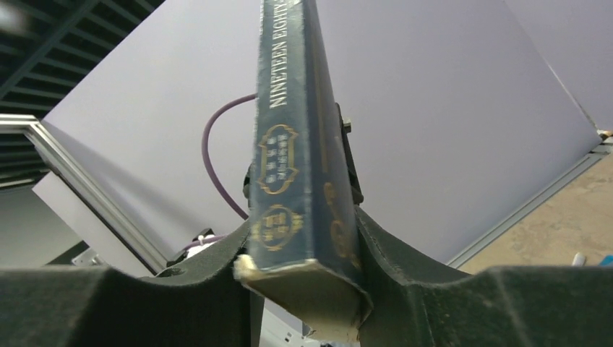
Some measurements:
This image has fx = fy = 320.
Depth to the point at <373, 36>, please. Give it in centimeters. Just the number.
72.3
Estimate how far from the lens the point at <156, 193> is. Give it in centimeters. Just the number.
80.1
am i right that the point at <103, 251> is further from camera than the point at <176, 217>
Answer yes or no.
Yes.
